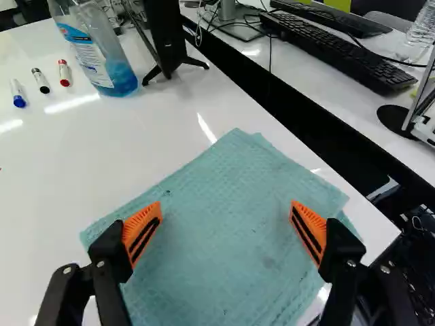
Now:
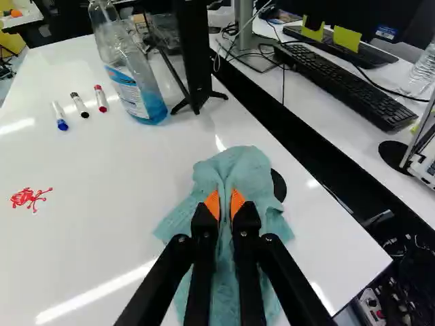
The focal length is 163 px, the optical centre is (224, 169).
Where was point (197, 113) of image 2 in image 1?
[169, 77]
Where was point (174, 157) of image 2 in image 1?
[143, 129]
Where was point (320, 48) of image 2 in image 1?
[309, 19]
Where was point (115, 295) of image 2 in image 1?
hidden
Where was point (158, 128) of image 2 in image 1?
[127, 100]
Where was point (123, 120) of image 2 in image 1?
[87, 93]
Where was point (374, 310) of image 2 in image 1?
hidden
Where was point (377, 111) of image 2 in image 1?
[374, 73]
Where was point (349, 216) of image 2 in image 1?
[348, 184]
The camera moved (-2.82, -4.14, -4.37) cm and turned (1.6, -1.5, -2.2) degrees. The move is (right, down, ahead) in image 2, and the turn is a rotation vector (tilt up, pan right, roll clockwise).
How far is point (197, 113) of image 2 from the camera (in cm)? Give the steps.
Match in image 1: (169, 77)
Lens distortion: small
Without the rotation = (169, 77) rotated by (-1.6, 1.5, 2.2) degrees = (178, 82)
Parallax in y = 82 - 113 = -31 px
Pixels from centre = 82 - 169 = -87 px
Depth = (focal length · move down - pixels from centre · move ahead) / parallax = (163 · (-4.14) - (-87) · (-4.37)) / (-31) = (-674.82 - 380.19) / (-31) = -1055.01 / (-31) = 34.0 cm
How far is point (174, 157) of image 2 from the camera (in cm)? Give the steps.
Match in image 1: (143, 129)
Lens distortion: small
Without the rotation = (143, 129) rotated by (-1.6, 1.5, 2.2) degrees = (150, 131)
Parallax in y = 131 - 157 = -26 px
Pixels from centre = 131 - 169 = -38 px
Depth = (focal length · move down - pixels from centre · move ahead) / parallax = (163 · (-4.14) - (-38) · (-4.37)) / (-26) = (-674.82 - 166.06) / (-26) = -840.88 / (-26) = 32.3 cm
